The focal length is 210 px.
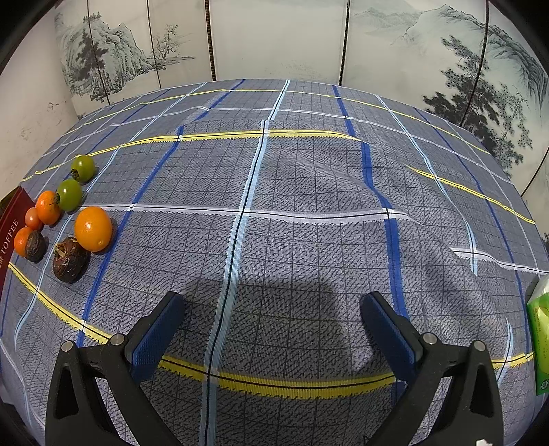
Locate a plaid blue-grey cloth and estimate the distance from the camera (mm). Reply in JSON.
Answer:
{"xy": [308, 191], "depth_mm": 159}

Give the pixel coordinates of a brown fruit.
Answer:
(70, 259)

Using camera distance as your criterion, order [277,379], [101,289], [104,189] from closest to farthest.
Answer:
[277,379] → [101,289] → [104,189]

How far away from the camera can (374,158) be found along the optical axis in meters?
0.174

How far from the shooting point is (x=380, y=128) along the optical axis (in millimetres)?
250

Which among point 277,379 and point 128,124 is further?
point 128,124

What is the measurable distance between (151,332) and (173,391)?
45 mm

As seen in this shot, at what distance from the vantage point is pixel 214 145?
0.209 metres

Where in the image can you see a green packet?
(540, 339)

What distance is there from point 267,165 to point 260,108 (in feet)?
0.494

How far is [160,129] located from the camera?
24.9 cm

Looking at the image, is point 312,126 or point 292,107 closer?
point 312,126

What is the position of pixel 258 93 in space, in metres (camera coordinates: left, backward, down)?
(0.027, -0.321, -0.251)

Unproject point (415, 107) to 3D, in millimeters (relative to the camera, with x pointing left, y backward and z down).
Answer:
(-347, -359, -305)

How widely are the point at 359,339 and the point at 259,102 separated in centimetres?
33.7

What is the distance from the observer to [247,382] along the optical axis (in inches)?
3.24

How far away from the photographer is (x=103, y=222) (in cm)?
11.9

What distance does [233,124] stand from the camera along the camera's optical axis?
0.217 metres

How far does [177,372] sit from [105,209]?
16.5 centimetres

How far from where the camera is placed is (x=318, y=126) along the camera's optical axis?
238 millimetres
